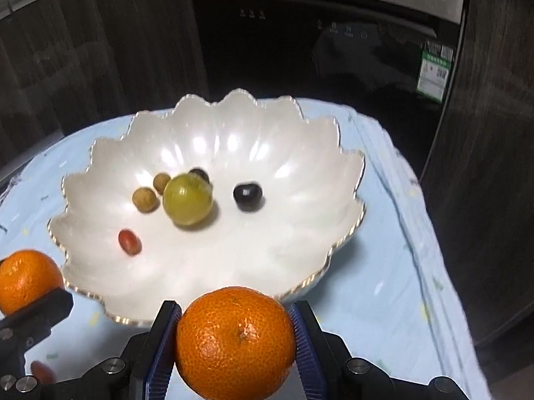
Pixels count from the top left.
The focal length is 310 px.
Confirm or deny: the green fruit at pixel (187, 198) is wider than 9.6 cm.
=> no
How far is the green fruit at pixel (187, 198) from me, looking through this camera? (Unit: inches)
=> Looks like 10.6 in.
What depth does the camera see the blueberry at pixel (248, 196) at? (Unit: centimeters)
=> 28.8 cm, roughly.
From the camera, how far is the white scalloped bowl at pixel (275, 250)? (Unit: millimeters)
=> Roughly 266 mm from the viewpoint.
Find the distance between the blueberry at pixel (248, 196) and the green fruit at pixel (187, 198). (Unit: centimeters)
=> About 5.8 cm.
